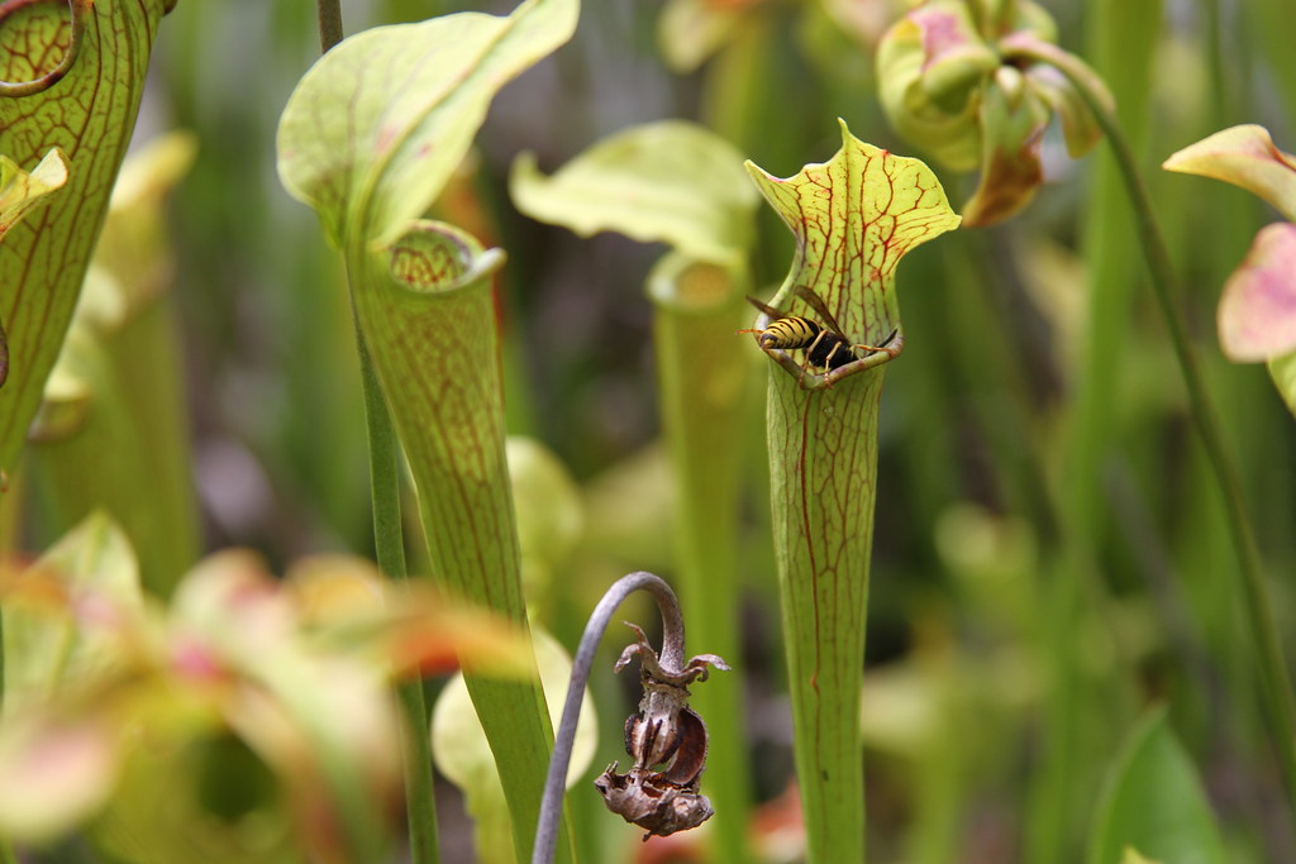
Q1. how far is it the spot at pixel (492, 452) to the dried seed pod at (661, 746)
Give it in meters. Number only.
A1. 0.051

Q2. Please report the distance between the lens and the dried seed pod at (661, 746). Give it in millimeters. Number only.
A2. 296

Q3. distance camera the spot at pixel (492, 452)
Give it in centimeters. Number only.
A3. 30.7

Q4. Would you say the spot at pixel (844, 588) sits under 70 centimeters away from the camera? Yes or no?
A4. yes

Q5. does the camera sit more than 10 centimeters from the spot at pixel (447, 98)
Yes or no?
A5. yes

